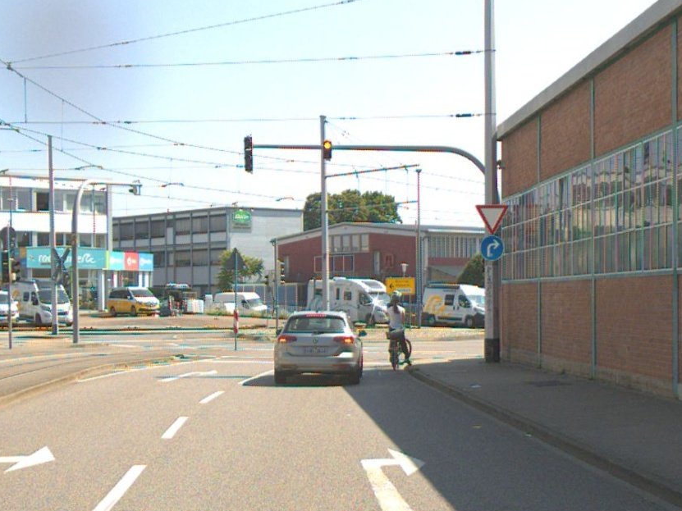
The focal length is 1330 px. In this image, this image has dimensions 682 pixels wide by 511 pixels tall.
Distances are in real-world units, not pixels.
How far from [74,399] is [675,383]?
9.83 meters

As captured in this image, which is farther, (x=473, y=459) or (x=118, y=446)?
(x=118, y=446)

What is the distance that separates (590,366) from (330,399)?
16.9 feet

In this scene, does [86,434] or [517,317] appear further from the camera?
[517,317]

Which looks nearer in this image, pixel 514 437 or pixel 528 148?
pixel 514 437

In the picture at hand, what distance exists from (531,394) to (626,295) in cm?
229

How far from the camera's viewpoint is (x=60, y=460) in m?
13.4

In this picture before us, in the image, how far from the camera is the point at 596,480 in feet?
39.5

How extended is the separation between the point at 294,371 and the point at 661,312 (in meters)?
9.54

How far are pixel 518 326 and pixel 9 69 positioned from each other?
14.1 meters

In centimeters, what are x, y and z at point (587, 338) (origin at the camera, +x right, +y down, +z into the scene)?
(461, 148, 2496)

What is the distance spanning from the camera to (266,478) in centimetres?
1209

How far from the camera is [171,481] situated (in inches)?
463

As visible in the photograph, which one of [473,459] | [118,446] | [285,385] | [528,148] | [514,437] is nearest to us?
[473,459]

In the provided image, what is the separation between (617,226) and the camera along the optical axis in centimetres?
2257

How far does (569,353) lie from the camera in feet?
86.1

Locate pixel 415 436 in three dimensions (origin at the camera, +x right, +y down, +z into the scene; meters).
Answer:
(0.91, 2.11, 16.14)

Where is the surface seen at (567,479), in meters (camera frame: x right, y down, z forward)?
(2.06, 1.94, 12.05)

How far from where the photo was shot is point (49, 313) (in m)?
75.5

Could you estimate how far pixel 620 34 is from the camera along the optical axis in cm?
2186

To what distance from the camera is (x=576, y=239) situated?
25793mm

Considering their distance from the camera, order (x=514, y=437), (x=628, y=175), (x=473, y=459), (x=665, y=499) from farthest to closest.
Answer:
(x=628, y=175), (x=514, y=437), (x=473, y=459), (x=665, y=499)

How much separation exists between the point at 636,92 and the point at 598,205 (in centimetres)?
285
